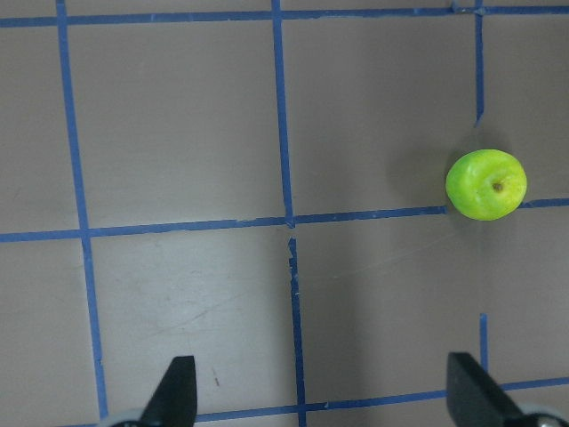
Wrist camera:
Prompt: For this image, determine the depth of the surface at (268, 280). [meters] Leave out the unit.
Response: 0.498

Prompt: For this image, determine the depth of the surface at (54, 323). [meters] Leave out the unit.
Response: 0.482

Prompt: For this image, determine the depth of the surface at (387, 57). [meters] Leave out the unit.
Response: 0.486

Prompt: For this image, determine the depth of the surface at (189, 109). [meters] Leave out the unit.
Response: 0.473

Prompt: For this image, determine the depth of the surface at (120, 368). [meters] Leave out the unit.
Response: 0.493

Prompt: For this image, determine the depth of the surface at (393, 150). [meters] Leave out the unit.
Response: 0.496

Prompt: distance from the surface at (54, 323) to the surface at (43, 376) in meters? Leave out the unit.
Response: 0.067

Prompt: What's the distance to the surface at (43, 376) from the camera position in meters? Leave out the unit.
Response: 0.486

